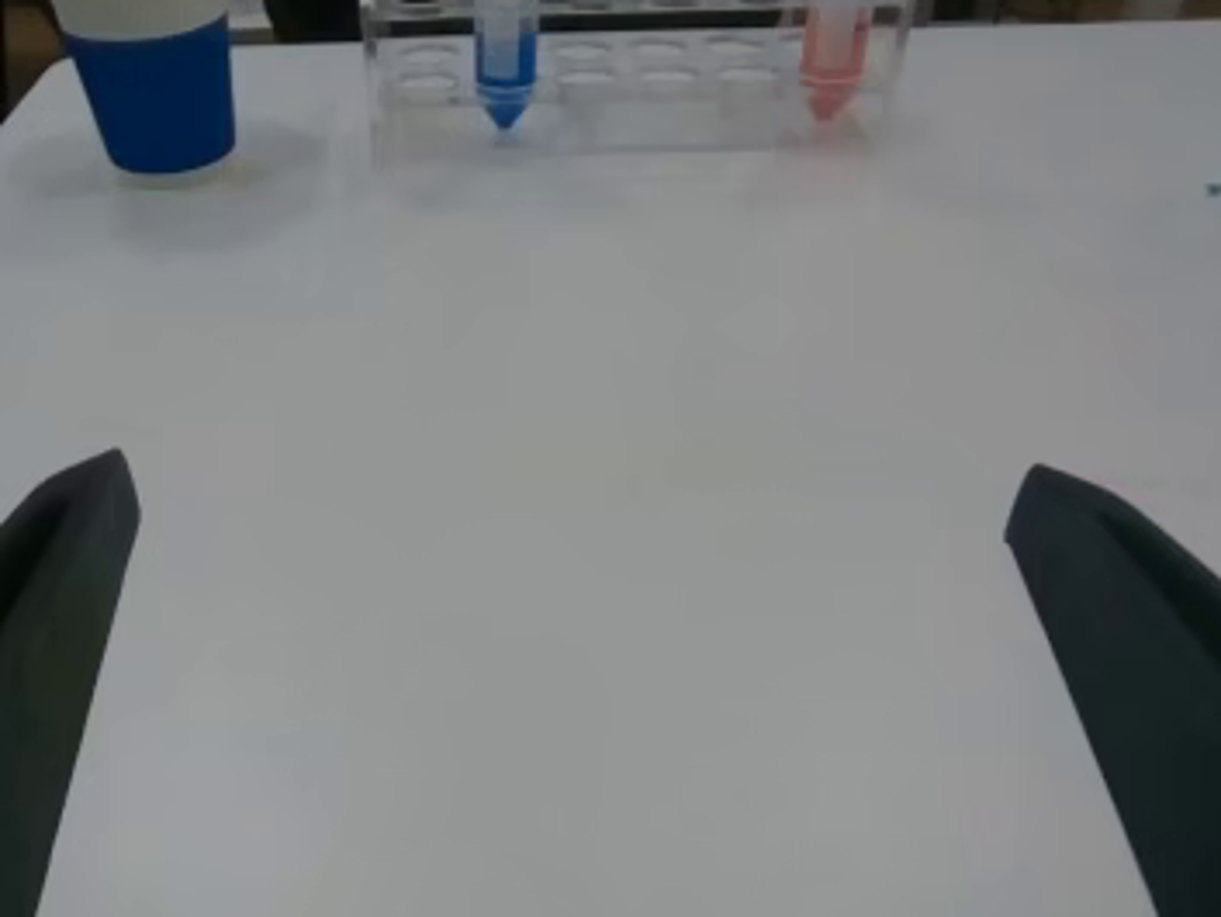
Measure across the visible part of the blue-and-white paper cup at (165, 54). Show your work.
Real size ≈ 6.3 cm
Edge pixels: (74, 58), (226, 52)
Size in pixels = √((226 − 74)² + (58 − 52)²) = 152 px
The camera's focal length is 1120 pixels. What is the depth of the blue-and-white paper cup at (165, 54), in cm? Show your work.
Depth = focal length × real size / size in pixels = 1120 × 6.3 / 152 = 46.4 cm
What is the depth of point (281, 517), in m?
0.337
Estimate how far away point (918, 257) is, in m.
0.439
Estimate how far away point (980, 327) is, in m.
0.402
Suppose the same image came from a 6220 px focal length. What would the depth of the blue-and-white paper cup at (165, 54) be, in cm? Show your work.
Depth = focal length × real size / size in pixels = 6220 × 6.3 / 152 = 257.8 cm
